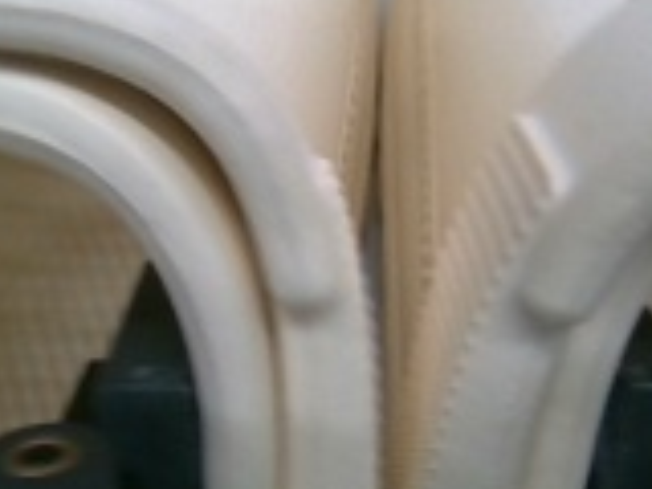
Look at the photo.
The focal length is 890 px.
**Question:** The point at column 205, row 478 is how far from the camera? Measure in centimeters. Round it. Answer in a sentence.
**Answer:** In this image, the depth of the point at column 205, row 478 is roughly 7 centimeters.

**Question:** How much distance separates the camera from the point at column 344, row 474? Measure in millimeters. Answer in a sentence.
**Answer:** The depth of the point at column 344, row 474 is 72 millimeters.

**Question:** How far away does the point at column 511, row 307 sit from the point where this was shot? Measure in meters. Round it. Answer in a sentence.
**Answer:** The camera sees the point at column 511, row 307 at a depth of 0.07 meters.

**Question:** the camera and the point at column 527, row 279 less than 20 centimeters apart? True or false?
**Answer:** True.

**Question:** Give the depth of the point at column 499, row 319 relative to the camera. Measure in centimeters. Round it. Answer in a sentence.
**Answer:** From where the picture was taken, the point at column 499, row 319 is about 7 centimeters away.

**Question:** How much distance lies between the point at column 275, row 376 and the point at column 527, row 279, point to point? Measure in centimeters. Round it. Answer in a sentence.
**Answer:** The direct distance between the point at column 275, row 376 and the point at column 527, row 279 works out to 2 centimeters.

